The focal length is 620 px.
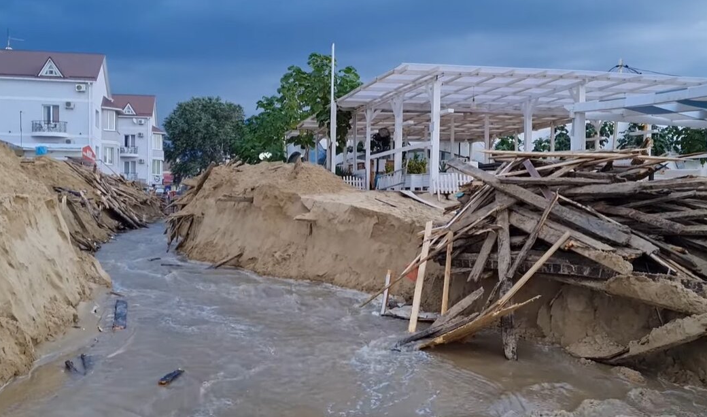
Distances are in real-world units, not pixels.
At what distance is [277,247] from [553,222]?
8464mm

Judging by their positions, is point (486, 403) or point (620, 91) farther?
point (620, 91)

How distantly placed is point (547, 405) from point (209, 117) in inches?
2173

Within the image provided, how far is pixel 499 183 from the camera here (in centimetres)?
927

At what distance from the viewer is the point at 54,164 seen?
24519 millimetres

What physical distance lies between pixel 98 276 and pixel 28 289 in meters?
4.02

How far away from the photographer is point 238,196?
1681 centimetres

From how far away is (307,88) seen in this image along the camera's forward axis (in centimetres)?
2705

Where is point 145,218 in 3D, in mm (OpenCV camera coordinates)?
(-10547, 485, 31565)

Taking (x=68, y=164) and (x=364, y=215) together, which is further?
(x=68, y=164)

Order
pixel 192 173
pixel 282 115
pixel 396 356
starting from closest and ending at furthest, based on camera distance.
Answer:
pixel 396 356
pixel 282 115
pixel 192 173

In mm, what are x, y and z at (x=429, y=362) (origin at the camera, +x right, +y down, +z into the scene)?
(991, 1990, 7989)

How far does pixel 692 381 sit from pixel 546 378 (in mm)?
1625

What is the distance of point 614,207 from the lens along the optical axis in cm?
841

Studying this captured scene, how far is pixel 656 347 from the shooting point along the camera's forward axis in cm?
703

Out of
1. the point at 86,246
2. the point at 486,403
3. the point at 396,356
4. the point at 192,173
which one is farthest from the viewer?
the point at 192,173

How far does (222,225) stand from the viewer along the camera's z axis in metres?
17.9

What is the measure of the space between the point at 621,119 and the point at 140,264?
1265 centimetres

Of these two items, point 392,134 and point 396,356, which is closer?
point 396,356

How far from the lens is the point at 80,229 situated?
65.8 ft

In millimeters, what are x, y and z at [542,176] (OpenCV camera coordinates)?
(2876, -485, 9368)

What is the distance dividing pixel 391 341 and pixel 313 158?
29.2 meters

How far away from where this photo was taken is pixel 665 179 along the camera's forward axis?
8.27m
